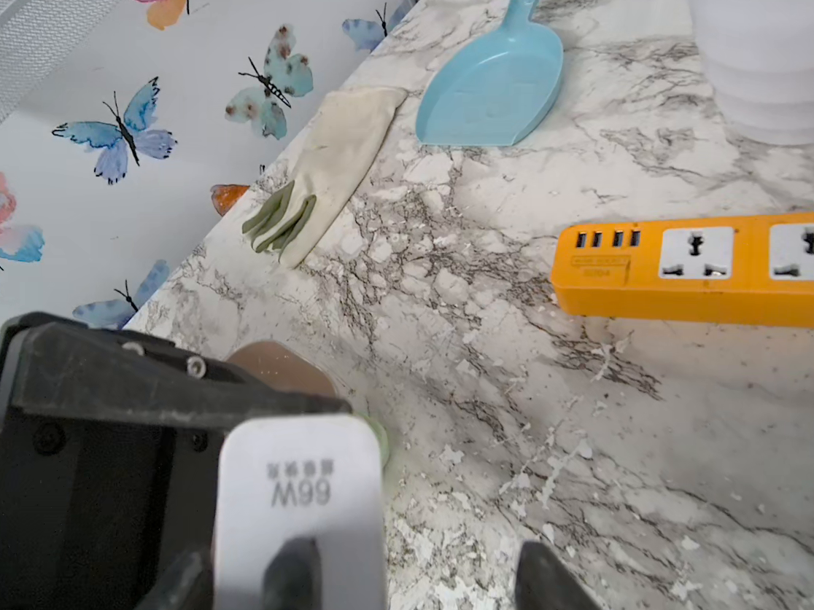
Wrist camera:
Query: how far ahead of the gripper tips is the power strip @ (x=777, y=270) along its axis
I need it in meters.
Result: 0.172 m
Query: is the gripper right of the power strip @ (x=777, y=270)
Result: No
